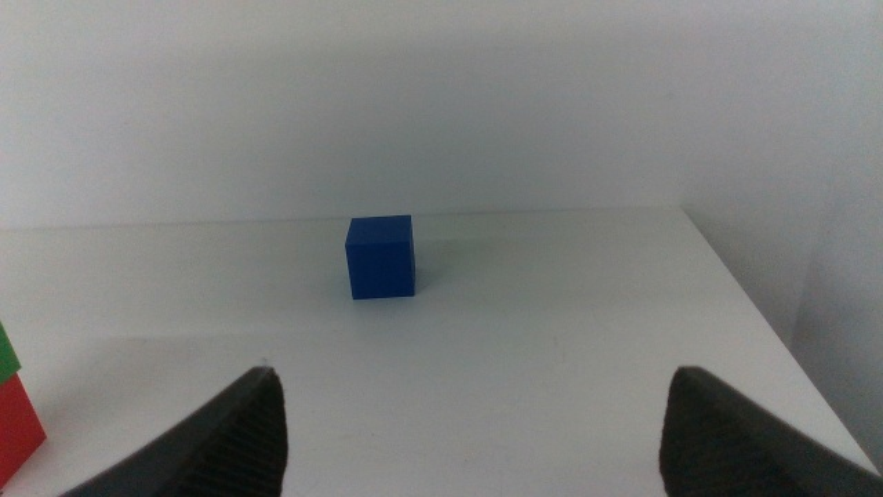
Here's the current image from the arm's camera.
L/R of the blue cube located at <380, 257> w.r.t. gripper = left
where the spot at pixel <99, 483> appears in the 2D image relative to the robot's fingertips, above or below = below
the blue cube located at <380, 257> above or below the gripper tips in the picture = above
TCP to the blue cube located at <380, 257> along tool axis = 356 millimeters
